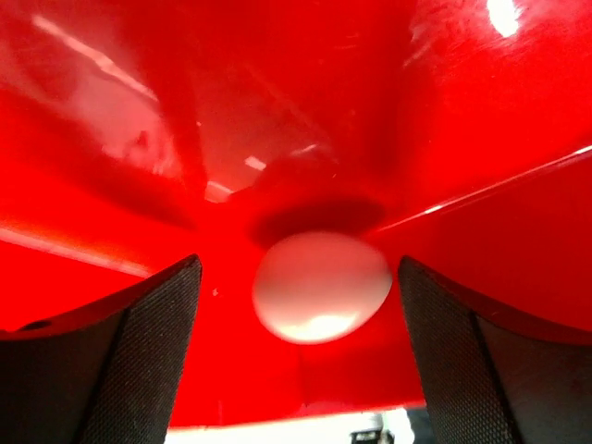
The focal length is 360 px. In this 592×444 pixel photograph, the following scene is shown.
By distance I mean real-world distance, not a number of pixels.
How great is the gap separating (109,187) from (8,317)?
0.208 feet

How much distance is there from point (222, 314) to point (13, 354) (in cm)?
15.3

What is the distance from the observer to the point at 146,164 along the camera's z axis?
0.13 m

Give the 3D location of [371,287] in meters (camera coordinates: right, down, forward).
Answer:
(0.029, 0.028, 0.135)

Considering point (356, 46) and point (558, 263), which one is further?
point (558, 263)

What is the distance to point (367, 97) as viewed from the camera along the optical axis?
0.361ft

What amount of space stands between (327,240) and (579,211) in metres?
0.09

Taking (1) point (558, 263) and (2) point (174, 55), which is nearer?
(2) point (174, 55)

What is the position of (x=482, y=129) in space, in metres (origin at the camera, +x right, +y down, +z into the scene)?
(0.065, -0.029, 0.124)

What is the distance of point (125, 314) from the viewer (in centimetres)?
8.4

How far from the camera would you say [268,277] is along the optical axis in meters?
0.14

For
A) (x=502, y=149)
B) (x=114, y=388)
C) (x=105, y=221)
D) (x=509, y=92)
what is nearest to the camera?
(x=114, y=388)

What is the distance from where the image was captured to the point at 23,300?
0.458 ft

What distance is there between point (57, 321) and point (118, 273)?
105 millimetres

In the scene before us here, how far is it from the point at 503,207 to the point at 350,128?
7.3 centimetres

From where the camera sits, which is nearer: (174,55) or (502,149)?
(174,55)

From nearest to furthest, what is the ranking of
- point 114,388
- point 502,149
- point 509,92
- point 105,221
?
1. point 114,388
2. point 509,92
3. point 502,149
4. point 105,221

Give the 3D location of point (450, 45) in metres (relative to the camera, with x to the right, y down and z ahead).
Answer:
(0.042, -0.045, 0.097)

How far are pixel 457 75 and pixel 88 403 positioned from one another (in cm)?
12.6

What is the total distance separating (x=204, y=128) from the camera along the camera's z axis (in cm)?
11.5

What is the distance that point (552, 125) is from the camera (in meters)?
0.12

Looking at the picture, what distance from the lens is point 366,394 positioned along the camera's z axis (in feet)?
0.49

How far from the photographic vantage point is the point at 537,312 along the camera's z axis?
122 mm
